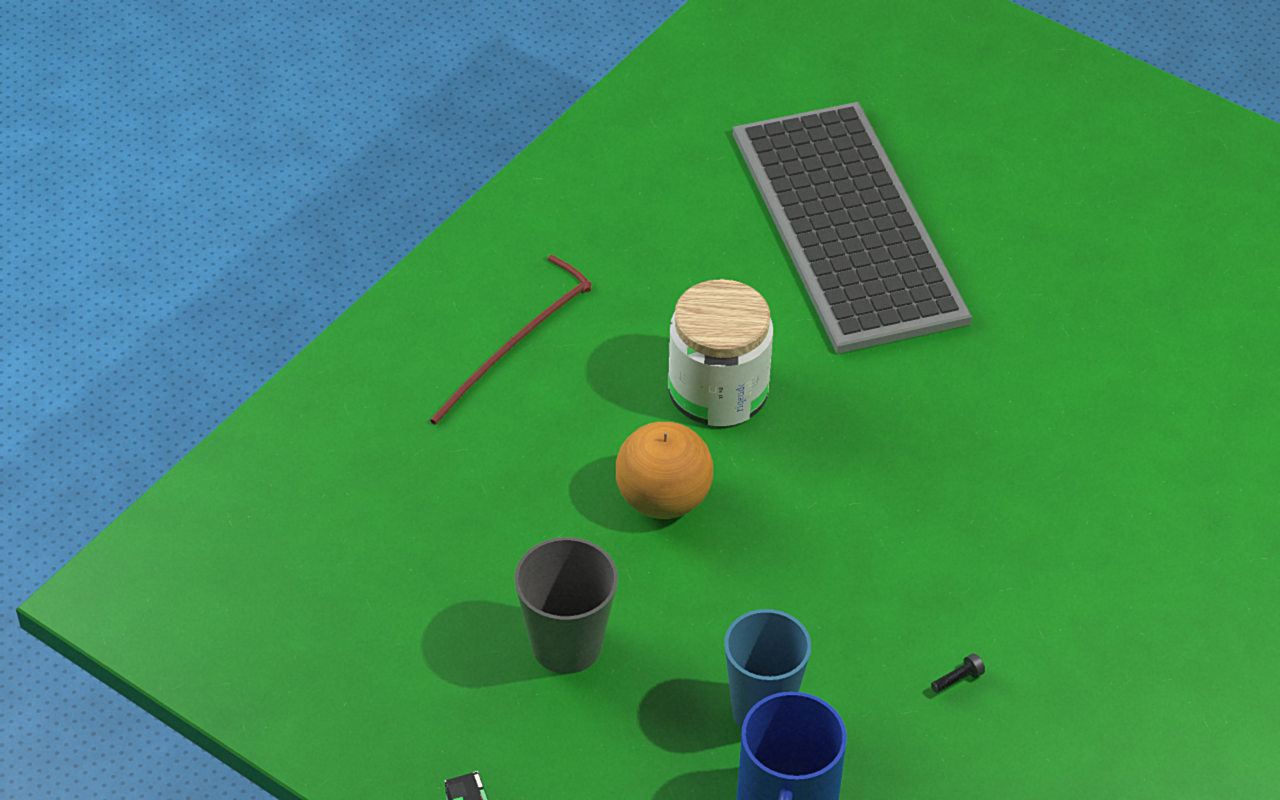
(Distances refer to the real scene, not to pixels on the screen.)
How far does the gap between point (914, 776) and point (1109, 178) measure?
0.72m

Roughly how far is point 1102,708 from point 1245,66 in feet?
5.42

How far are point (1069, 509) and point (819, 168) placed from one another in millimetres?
450

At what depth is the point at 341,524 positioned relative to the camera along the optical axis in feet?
7.44

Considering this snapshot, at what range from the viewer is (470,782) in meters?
2.02

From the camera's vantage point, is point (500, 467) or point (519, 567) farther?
point (500, 467)

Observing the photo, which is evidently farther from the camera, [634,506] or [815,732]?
[634,506]

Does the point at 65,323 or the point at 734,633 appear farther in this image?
the point at 65,323

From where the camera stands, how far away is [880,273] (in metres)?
2.45

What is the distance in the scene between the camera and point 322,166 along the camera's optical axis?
11.258ft

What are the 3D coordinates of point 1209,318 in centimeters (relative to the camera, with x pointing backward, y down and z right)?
(-244.2, -7.5, 52.3)

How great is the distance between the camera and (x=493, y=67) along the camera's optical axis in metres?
3.56

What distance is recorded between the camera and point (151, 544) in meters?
2.25

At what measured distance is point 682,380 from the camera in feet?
7.60

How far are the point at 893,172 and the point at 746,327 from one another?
0.34 meters

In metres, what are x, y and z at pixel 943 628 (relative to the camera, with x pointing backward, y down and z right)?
(-2.205, 0.190, 0.252)

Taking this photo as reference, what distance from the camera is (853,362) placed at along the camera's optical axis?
7.873 feet
